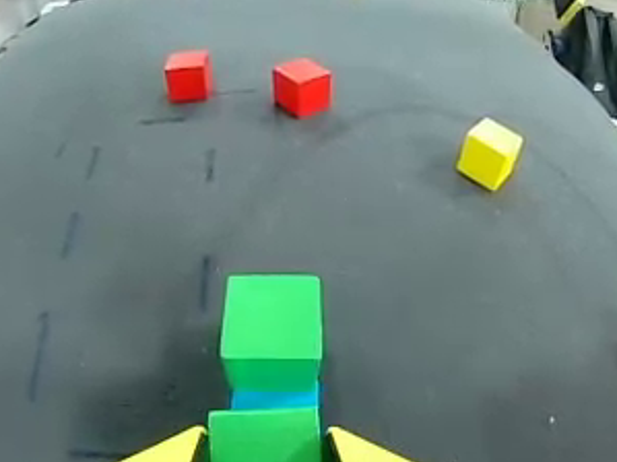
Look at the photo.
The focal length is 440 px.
In Hebrew reading order, which of the yellow cube at (490, 147) or the green cube at (271, 347) would be read last?
The green cube
With x increasing rightward in the image, would sorting the list [the yellow cube at (490, 147), the green cube at (271, 347)] by ascending x leave it unchanged?
No
Which statement about distance from the camera is true: the yellow cube at (490, 147) is nearer or the green cube at (271, 347) is nearer?
The green cube is nearer
